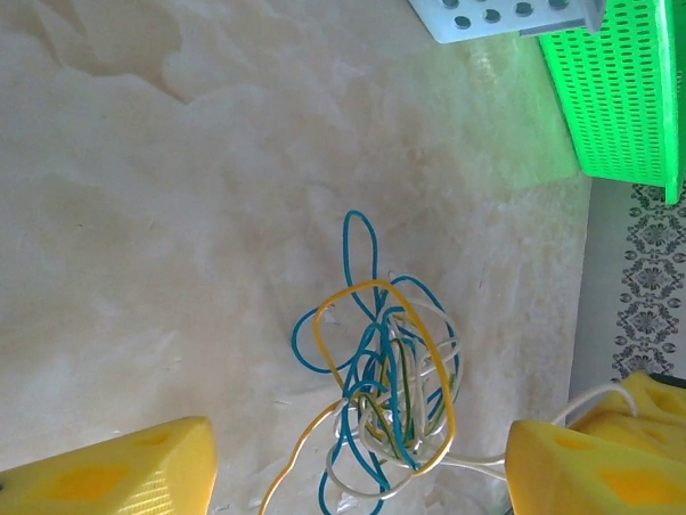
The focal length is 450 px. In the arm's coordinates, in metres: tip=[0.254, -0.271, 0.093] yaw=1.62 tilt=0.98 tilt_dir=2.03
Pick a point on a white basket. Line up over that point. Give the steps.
White basket: pixel (449, 19)
Going straight down, the gripper lands at: (157, 367)
Gap right in the image ≈ 0.147 m
Gap up in the image ≈ 0.148 m
Image right, in the arm's axes = (cos(yaw), sin(yaw)) = (cos(1.62), sin(1.62)) = (-0.049, 0.999)
Image up, in the arm's axes = (-sin(yaw), cos(yaw)) = (-0.999, -0.049)
Move = gap right * image right + gap up * image up = 0.147 * (-0.049, 0.999) + 0.148 * (-0.999, -0.049) = (-0.155, 0.140) m
Target = tip + move = (0.254, -0.271) + (-0.155, 0.140) = (0.099, -0.131) m
Length of the move = sqrt((-0.155)^2 + 0.140^2) = 0.209 m
Lined up before moving (within 0.02 m)? 0.209 >= 0.02, so no
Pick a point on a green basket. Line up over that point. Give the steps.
Green basket: pixel (627, 79)
Going straight down, the gripper lands at: (157, 367)
Gap right in the image ≈ 0.350 m
Gap up in the image ≈ 0.160 m
Image right, in the arm's axes = (cos(yaw), sin(yaw)) = (cos(1.62), sin(1.62)) = (-0.049, 0.999)
Image up, in the arm's axes = (-sin(yaw), cos(yaw)) = (-0.999, -0.049)
Move = gap right * image right + gap up * image up = 0.350 * (-0.049, 0.999) + 0.160 * (-0.999, -0.049) = (-0.177, 0.342) m
Target = tip + move = (0.254, -0.271) + (-0.177, 0.342) = (0.077, 0.071) m
Length of the move = sqrt((-0.177)^2 + 0.342^2) = 0.385 m
Lined up before moving (within 0.02 m)? 0.385 >= 0.02, so no
